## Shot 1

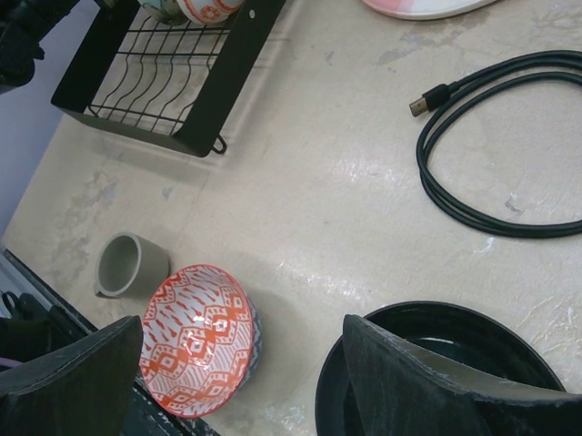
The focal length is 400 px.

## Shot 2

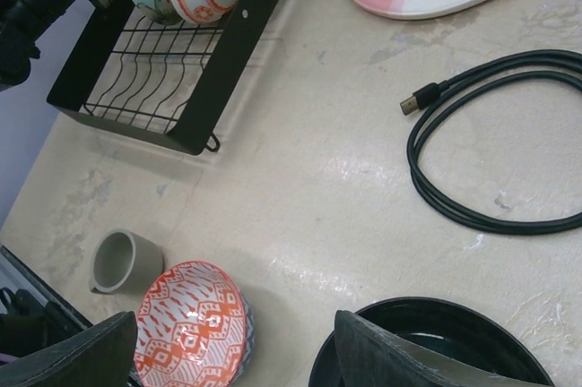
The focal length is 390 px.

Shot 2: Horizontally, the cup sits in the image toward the left.
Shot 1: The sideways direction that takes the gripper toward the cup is left.
